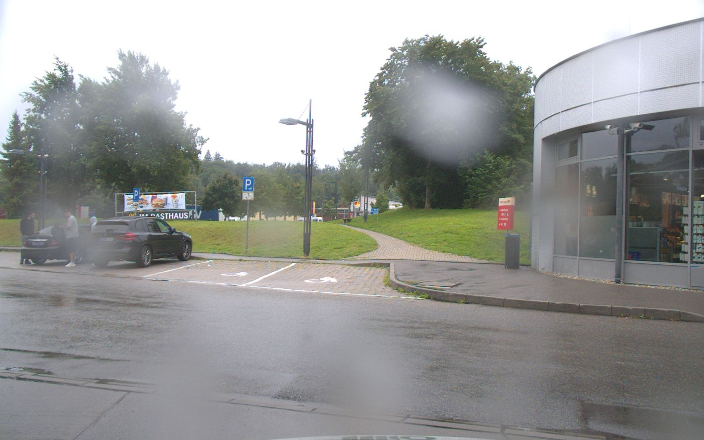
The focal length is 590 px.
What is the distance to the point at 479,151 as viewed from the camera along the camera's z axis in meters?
43.9

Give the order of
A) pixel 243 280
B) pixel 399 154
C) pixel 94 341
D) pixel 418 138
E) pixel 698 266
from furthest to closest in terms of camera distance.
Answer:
pixel 399 154
pixel 418 138
pixel 243 280
pixel 698 266
pixel 94 341

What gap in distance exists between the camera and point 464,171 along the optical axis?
42862 millimetres

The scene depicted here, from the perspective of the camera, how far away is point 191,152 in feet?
174

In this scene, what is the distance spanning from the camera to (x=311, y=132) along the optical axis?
2322 cm

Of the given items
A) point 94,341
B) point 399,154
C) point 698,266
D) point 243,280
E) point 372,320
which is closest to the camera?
point 94,341

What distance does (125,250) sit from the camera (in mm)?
19370

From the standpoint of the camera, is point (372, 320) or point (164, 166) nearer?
point (372, 320)

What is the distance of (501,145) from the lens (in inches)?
1701

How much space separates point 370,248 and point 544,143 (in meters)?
9.76

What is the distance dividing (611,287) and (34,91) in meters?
57.6

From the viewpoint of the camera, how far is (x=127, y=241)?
1942cm

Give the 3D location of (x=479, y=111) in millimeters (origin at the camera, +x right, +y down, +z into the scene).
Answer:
(8374, -6881, 40789)

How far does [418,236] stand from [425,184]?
1789cm

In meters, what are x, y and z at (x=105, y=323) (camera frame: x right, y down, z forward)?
(-3.76, 1.52, 8.82)

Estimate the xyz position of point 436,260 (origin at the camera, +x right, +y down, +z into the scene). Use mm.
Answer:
(2630, 1414, 19875)

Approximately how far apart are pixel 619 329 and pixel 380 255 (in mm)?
14301

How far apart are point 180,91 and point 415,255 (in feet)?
132

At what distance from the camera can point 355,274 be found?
17104mm

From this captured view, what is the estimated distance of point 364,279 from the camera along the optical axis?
619 inches

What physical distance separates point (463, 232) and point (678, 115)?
16045mm

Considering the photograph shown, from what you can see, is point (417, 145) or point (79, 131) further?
point (79, 131)
